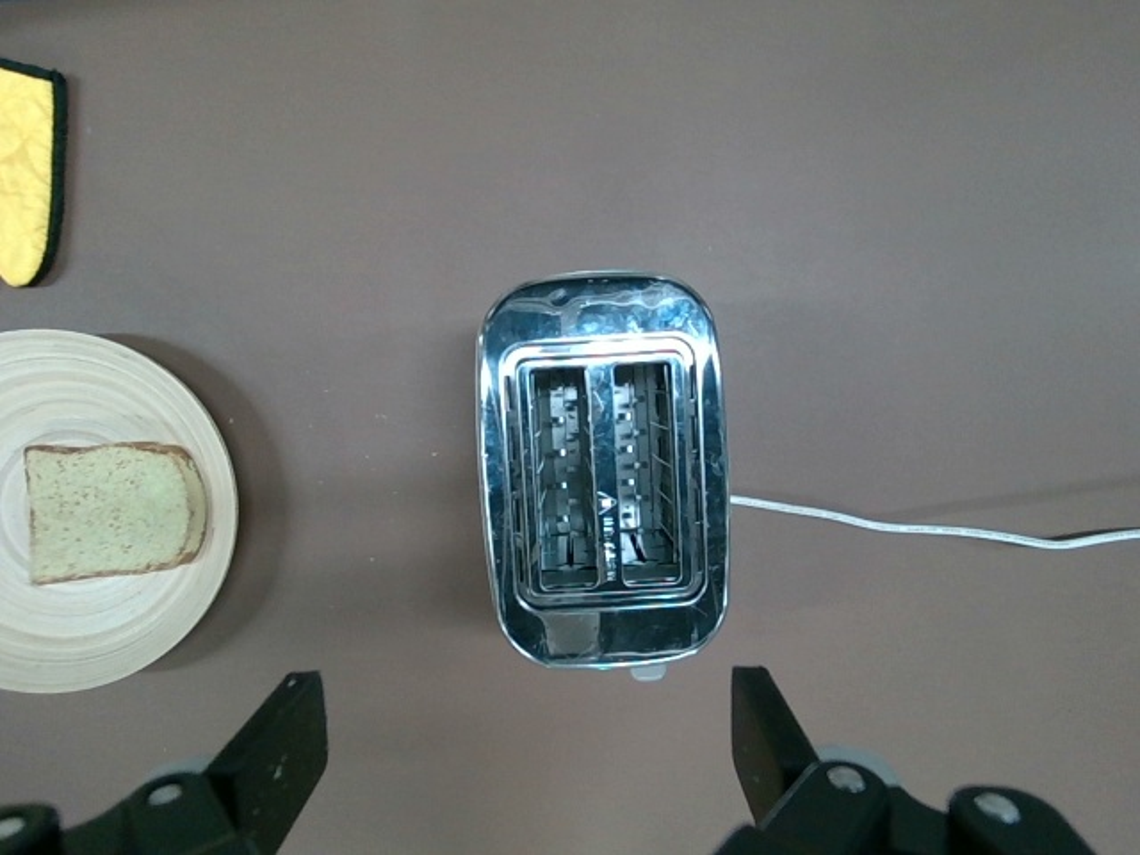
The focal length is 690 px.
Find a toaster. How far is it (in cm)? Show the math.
Pixel: (602, 471)
Edges: (588, 273), (619, 667)
Size in pixels = √((619 - 588)² + (667 - 273)²) = 395 px
Real size ≈ 24.9 cm
Distance from the camera = focal length · real size / size in pixels = 690 · 24.9 / 395 = 43.5 cm
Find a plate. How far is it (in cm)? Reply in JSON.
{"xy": [107, 626], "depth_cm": 59.5}
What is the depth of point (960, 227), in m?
0.600
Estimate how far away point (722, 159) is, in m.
0.595
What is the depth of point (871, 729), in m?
0.630
